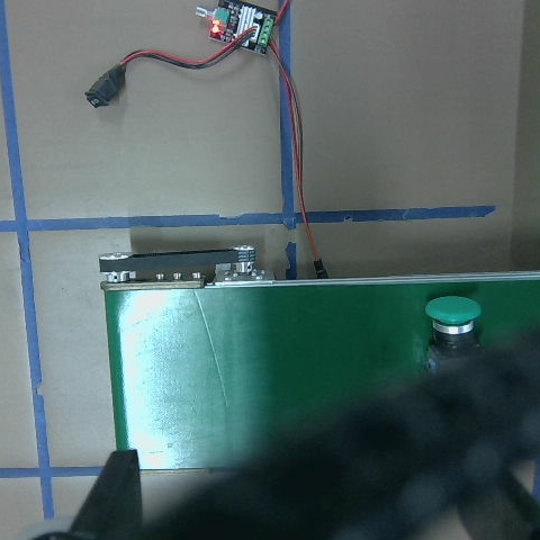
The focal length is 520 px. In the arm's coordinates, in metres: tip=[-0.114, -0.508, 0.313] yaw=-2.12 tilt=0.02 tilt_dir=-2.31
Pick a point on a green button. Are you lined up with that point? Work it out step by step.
Green button: at (449, 309)
Going straight down, the gripper lands at: (266, 308)
Offset right in the image ≈ 0.137 m
Offset up in the image ≈ 0.000 m
Image right, in the arm's axes = (cos(yaw), sin(yaw)) = (cos(-2.12), sin(-2.12)) = (-0.522, -0.853)
Image up, in the arm's axes = (-sin(yaw), cos(yaw)) = (0.853, -0.522)
Move = offset right * image right + offset up * image up = 0.137 * (-0.522, -0.853) + 0.000 * (0.853, -0.522) = (-0.072, -0.117) m
Goal = tip + move = (-0.114, -0.508) + (-0.072, -0.117) = (-0.186, -0.625) m
Distance to move = sqrt((-0.072)^2 + (-0.117)^2) = 0.137 m
Lined up (within 0.02 m)? 0.137 >= 0.02, so no
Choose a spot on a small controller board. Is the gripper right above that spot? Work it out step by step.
Small controller board: at (232, 17)
Going straight down, the gripper lands at: (266, 308)
Offset right in the image ≈ -0.023 m
Offset up in the image ≈ 0.237 m
Image right, in the arm's axes = (cos(yaw), sin(yaw)) = (cos(-2.12), sin(-2.12)) = (-0.522, -0.853)
Image up, in the arm's axes = (-sin(yaw), cos(yaw)) = (0.853, -0.522)
Move = offset right * image right + offset up * image up = -0.023 * (-0.522, -0.853) + 0.237 * (0.853, -0.522) = (0.214, -0.104) m
Goal = tip + move = (-0.114, -0.508) + (0.214, -0.104) = (0.100, -0.612) m
Distance to move = sqrt(0.214^2 + (-0.104)^2) = 0.238 m
Lined up (within 0.02 m)? 0.238 >= 0.02, so no
